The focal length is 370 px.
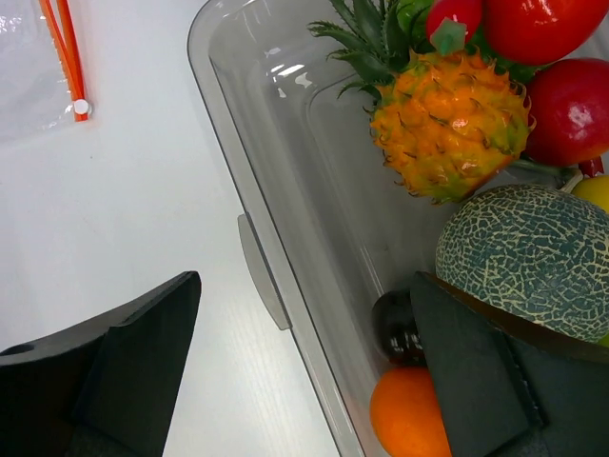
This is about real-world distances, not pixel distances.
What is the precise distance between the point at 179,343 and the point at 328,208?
0.793 ft

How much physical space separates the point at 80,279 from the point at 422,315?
39.1 centimetres

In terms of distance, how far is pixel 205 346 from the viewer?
1.227 ft

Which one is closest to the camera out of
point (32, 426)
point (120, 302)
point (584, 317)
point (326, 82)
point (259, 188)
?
point (32, 426)

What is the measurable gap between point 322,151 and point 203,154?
4.78 inches

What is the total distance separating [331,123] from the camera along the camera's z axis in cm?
35.2

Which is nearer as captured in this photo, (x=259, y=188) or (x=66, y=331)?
(x=66, y=331)

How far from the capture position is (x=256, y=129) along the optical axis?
36.5 centimetres

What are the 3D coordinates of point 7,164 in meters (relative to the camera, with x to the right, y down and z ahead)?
(-0.343, -0.078, 0.419)

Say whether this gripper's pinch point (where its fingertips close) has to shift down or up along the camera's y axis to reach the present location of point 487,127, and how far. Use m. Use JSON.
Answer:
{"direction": "up", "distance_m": 0.085}

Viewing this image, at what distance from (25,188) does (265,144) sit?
11.16 inches

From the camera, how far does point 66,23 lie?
397 mm

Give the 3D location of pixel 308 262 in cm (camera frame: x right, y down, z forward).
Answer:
(0.0, 2.8, 35.5)

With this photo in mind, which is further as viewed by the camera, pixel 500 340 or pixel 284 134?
pixel 284 134

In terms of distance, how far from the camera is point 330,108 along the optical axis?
0.352 meters

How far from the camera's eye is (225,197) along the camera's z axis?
1.217 ft

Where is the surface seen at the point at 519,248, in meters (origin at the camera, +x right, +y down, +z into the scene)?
(0.120, 0.009, 0.211)

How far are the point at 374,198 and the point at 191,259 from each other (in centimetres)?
19.1

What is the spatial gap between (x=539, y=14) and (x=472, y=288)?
7.21 inches

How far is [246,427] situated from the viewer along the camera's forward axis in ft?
1.199

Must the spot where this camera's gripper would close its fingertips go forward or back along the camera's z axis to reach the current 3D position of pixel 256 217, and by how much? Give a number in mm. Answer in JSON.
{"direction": "forward", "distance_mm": 125}

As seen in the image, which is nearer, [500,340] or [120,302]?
[500,340]

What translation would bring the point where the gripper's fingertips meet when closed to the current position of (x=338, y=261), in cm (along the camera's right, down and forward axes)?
(3.0, 0.7, 20.0)

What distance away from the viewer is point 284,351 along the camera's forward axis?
0.359 m

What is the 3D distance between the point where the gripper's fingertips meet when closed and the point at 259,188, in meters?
0.145

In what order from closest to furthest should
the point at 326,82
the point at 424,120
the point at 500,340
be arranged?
1. the point at 500,340
2. the point at 424,120
3. the point at 326,82

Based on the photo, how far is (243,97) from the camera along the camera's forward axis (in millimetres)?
368
